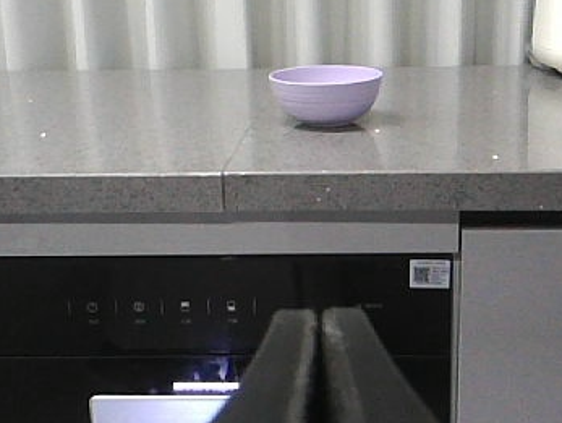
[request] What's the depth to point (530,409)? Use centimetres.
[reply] 81.3 cm
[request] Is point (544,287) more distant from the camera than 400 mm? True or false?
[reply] true
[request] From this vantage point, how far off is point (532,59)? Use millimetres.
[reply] 1269 mm
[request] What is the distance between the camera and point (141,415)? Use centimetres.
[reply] 86.1 cm
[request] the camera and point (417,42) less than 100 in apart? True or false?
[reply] true
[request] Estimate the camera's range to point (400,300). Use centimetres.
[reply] 79.2 cm
